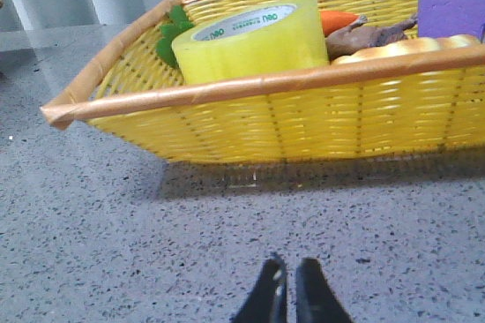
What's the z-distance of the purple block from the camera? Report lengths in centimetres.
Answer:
32.3 cm
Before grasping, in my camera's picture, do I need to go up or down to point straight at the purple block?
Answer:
up
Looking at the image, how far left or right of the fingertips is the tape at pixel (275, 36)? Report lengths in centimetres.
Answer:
0.4 cm to the left
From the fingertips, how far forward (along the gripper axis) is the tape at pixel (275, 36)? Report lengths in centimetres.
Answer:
20.0 cm
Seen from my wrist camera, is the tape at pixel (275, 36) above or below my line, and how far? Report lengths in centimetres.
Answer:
5.5 cm up
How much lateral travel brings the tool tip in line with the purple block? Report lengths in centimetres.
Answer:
13.2 cm to the right
